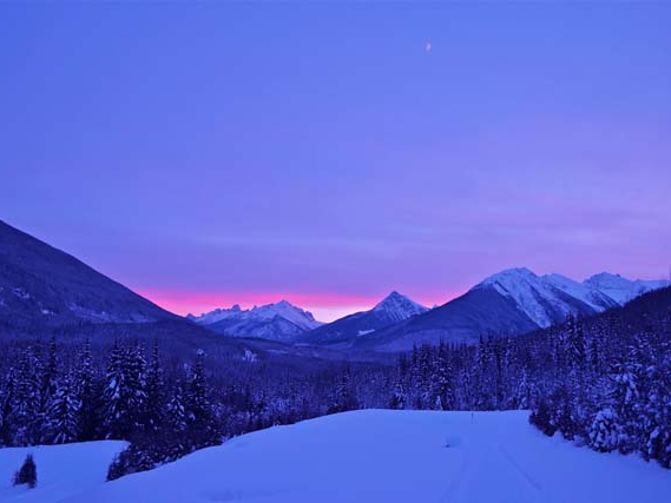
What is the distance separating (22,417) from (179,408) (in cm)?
2384

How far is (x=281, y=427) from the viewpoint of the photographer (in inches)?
1229

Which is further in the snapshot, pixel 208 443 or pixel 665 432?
pixel 208 443

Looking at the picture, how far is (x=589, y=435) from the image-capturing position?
72.2ft

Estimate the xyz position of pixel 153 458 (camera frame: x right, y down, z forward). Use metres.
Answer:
(-12.58, 14.36, 37.20)

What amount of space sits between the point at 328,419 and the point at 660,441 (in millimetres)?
19358

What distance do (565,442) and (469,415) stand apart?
19.9m

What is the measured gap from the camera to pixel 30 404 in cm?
6023

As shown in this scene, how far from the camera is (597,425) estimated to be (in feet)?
68.5

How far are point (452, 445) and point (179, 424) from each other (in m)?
33.2

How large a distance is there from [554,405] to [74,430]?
47563mm

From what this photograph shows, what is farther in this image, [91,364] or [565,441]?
[91,364]

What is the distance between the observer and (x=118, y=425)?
53000mm

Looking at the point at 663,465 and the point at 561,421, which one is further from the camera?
the point at 561,421

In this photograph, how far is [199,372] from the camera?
55.8 meters

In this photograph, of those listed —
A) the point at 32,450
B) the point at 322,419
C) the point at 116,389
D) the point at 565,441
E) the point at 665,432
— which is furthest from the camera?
the point at 116,389

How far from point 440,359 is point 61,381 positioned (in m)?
48.4

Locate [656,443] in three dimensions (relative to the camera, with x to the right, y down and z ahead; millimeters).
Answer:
(9983, 5982, 16873)

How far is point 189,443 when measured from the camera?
4278cm

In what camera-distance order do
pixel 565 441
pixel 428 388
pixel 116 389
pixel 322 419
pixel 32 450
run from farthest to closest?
pixel 428 388 → pixel 116 389 → pixel 32 450 → pixel 322 419 → pixel 565 441

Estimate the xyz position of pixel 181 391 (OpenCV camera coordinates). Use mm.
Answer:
(-16091, 14594, 55954)

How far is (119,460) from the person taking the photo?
35501mm

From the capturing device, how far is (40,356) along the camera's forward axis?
63939 mm
